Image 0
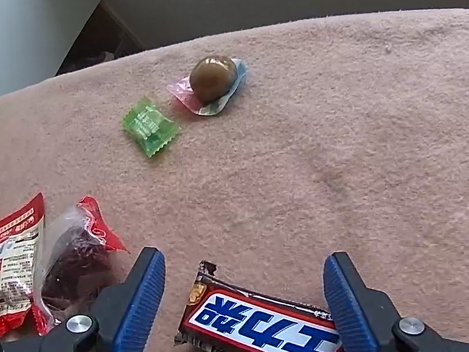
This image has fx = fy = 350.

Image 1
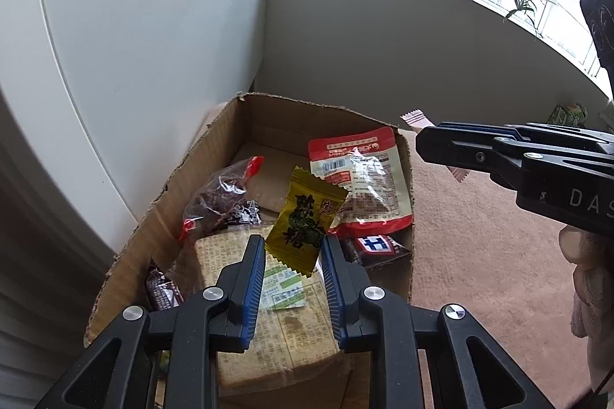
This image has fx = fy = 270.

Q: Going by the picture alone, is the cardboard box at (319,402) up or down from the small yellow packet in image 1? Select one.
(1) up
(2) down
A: 2
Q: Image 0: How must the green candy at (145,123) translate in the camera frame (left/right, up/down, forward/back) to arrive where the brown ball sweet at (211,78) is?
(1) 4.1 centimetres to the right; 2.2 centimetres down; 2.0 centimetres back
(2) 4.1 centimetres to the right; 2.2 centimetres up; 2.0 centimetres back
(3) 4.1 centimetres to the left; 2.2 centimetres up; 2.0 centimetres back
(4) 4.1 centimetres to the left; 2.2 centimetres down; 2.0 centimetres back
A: 2
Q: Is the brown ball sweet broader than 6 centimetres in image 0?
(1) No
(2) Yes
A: 1
